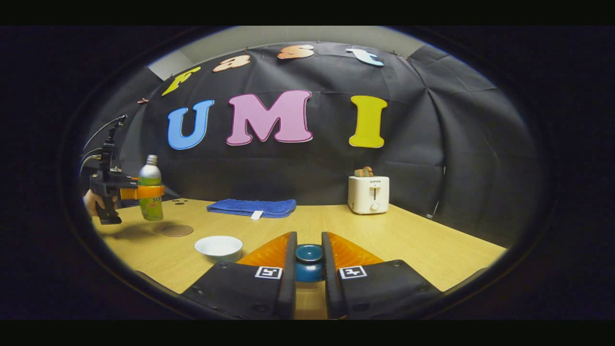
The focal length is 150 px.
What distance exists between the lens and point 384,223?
0.36m

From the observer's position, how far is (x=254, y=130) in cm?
51.4

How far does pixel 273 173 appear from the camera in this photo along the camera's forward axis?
0.58m

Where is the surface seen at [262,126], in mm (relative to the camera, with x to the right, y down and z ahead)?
(-179, -260, 512)

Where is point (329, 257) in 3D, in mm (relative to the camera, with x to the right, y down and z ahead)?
(16, 59, 91)

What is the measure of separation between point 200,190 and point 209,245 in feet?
1.88

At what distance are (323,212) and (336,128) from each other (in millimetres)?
373

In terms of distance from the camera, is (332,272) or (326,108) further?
(326,108)

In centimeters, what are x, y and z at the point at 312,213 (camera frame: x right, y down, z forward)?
(1.7, 11.7, 51.4)

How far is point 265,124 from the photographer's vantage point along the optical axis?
509 millimetres

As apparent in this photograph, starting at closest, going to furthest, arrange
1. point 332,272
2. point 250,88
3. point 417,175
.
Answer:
point 332,272
point 250,88
point 417,175

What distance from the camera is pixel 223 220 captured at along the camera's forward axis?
389 millimetres

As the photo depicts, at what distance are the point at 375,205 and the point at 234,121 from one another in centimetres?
65.8

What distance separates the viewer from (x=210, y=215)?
412mm

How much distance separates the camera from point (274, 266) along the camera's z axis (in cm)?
7.7

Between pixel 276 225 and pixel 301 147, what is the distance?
0.34 meters

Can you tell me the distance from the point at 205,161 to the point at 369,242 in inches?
28.23

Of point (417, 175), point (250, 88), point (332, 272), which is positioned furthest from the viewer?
point (417, 175)

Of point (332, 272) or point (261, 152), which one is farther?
point (261, 152)

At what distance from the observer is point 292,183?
603 millimetres

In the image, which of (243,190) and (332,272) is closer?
(332,272)

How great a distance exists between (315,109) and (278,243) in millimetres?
551

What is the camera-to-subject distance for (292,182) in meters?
0.60
